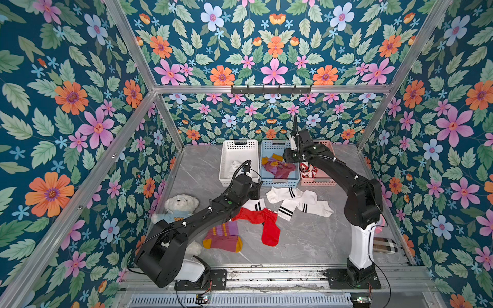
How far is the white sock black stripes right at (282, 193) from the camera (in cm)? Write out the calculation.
True size: about 16.8 cm
Edge pixels: (266, 197), (297, 189)
Apparent size = sqrt((297 - 266)^2 + (197 - 189)^2) = 32 px
Focal length: about 190 px
Distance = focal length * true size / apparent size = 190 * 16.8 / 32 = 99.8 cm
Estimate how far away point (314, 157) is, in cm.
66.5
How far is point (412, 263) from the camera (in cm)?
83.5
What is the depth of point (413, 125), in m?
0.84
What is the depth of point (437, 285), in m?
0.73
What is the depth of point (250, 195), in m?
0.76
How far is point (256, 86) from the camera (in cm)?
95.1
